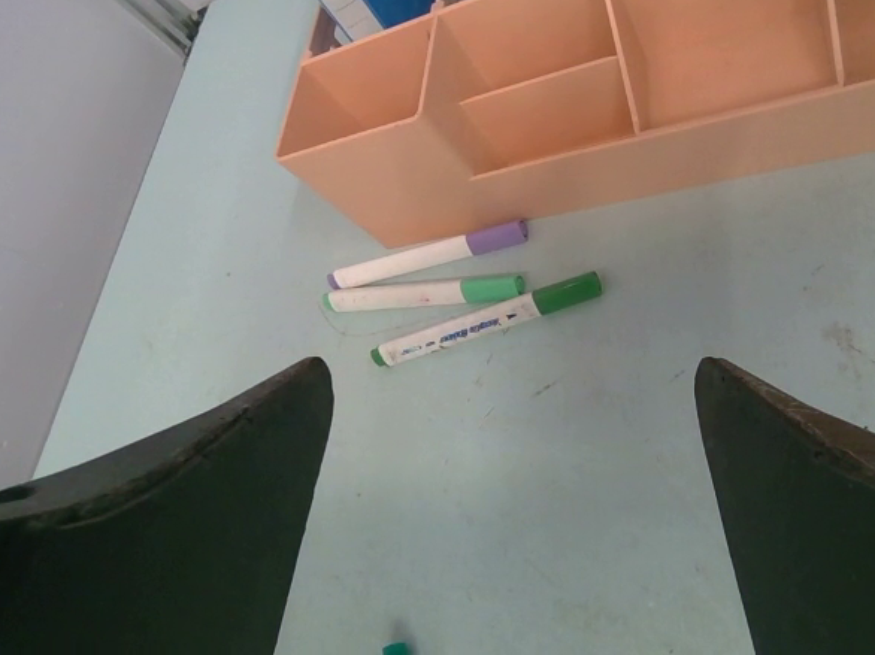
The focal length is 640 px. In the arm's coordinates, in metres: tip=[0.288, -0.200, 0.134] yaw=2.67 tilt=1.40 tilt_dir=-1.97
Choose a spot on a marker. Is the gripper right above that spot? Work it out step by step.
Marker: at (575, 290)
Going straight down, the gripper lands at: (645, 487)
Offset right in the image ≈ -0.020 m
Offset up in the image ≈ 0.088 m
Image right, in the arm's axes = (cos(yaw), sin(yaw)) = (cos(2.67), sin(2.67)) = (-0.891, 0.454)
Image up, in the arm's axes = (-sin(yaw), cos(yaw)) = (-0.454, -0.891)
Move = offset right × image right + offset up × image up = -0.020 × (-0.891, 0.454) + 0.088 × (-0.454, -0.891) = (-0.022, -0.087) m
Target = tip + move = (0.288, -0.200) + (-0.022, -0.087) = (0.266, -0.287) m
Length of the move = √((-0.022)² + (-0.087)²) = 0.090 m
Lined up (within 0.02 m)? 0.090 ≥ 0.02, so no
